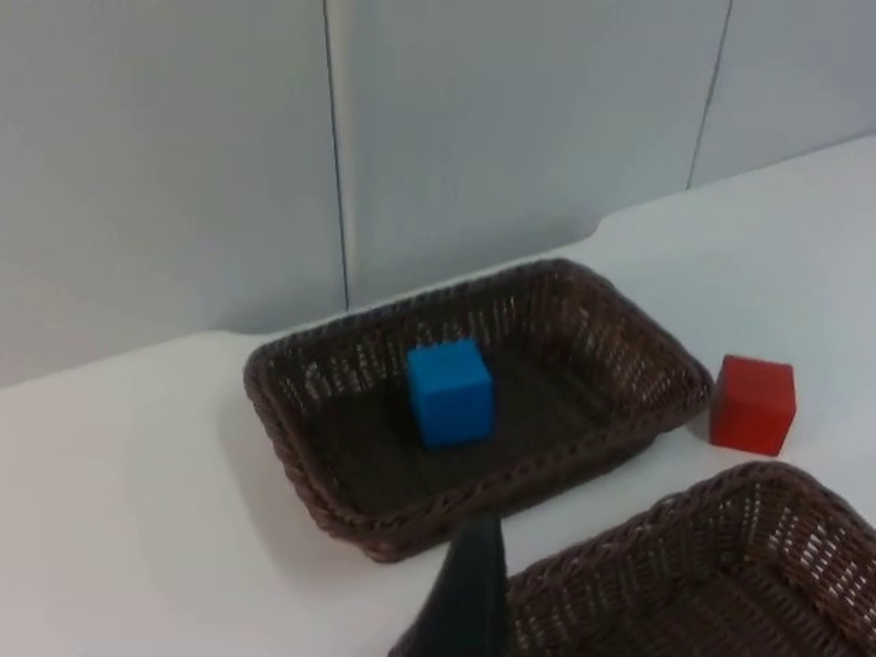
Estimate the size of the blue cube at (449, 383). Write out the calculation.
Physical size ≈ 7.2 cm
Edge pixels: (442, 343), (460, 443)
Size in pixels = √((460 - 442)² + (443 - 343)²) = 102 px
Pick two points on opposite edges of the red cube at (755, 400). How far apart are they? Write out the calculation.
Physical size ≈ 6.5 cm
Edge pixels: (745, 449), (763, 362)
Size in pixels = √((763 - 745)² + (449 - 362)²) = 89 px
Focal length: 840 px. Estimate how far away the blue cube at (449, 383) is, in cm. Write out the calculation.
Distance from the camera = focal length · physical size / size in pixels = 840 · 7.2 / 102 = 59.3 cm
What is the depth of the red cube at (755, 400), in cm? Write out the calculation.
Distance from the camera = focal length · physical size / size in pixels = 840 · 6.5 / 89 = 61.3 cm
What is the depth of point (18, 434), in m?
0.622
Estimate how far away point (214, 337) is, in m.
0.709
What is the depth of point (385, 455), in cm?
58.9
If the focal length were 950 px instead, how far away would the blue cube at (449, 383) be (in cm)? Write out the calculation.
Distance from the camera = focal length · physical size / size in pixels = 950 · 7.2 / 102 = 67.1 cm
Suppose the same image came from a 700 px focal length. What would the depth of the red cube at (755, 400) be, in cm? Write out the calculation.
Distance from the camera = focal length · physical size / size in pixels = 700 · 6.5 / 89 = 51.1 cm
